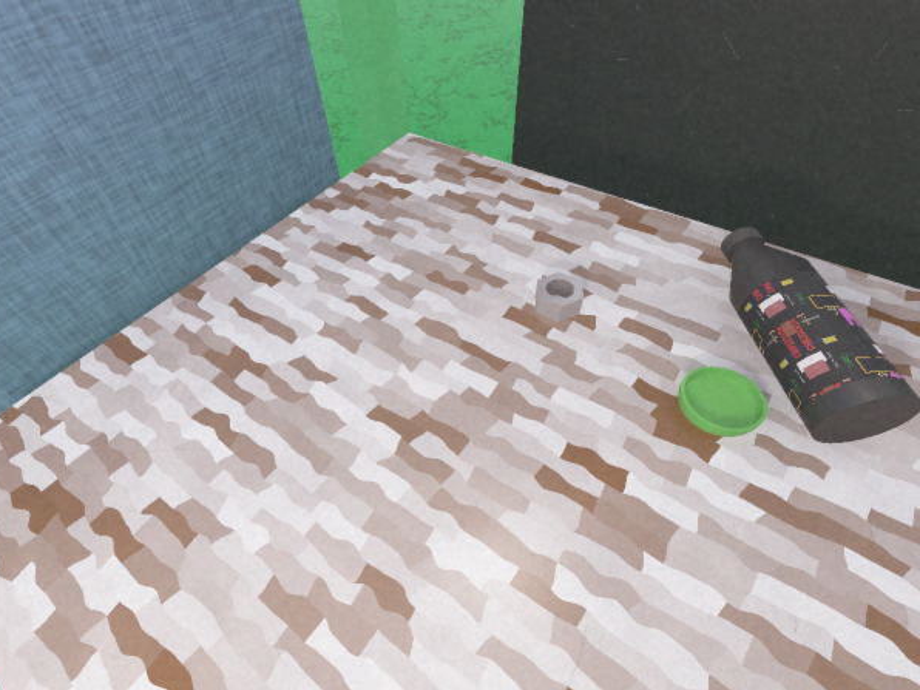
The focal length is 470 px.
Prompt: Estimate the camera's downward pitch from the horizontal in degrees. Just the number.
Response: 50

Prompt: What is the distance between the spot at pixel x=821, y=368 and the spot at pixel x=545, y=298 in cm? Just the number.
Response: 20

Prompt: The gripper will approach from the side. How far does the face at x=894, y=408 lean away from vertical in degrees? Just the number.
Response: 0

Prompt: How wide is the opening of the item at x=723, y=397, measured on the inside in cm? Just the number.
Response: 5

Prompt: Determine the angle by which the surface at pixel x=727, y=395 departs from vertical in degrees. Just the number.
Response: 90

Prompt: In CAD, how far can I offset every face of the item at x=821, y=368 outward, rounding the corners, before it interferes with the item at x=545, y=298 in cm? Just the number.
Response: 12

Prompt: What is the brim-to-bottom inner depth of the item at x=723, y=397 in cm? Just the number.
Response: 1

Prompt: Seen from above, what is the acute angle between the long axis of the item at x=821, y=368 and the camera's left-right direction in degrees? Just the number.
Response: 86

